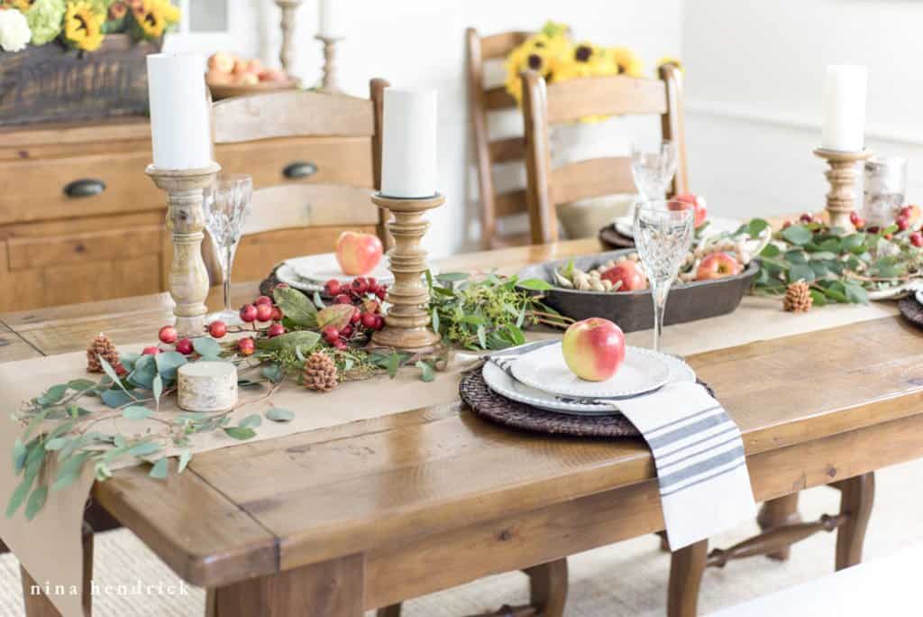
Prompt: Could you tell me whether the gray striped napkin would fit into a gap 0.2 meters wide?
Response: Yes

Prompt: The white dinner plate at (566, 402): how long? Measure in meters. Round it. Leave out the unit.
Response: 0.3

Prompt: How far back from the lens is the stacked plate setting at (575, 391)? Measure in meters. Round it. Leave out the unit.
Response: 2.4

Prompt: Estimate how far from the lens the wooden candlestick holder at (187, 242) is. Measure in meters. Round it. Leave out the unit.
Response: 2.6

Prompt: Length of the stacked plate setting at (575, 391)? Measure in meters. Round it. Leave out the unit.
Response: 0.3

